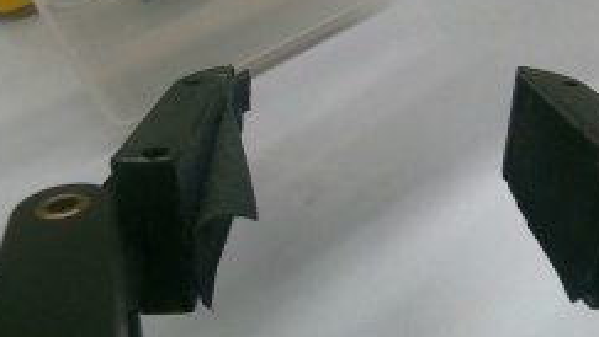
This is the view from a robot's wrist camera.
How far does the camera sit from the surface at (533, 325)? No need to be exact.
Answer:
17 centimetres
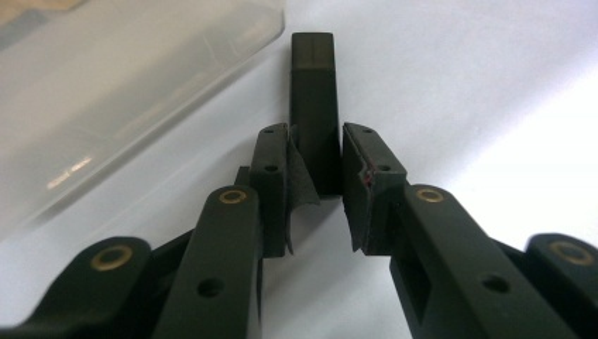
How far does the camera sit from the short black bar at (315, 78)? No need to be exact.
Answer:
10 centimetres
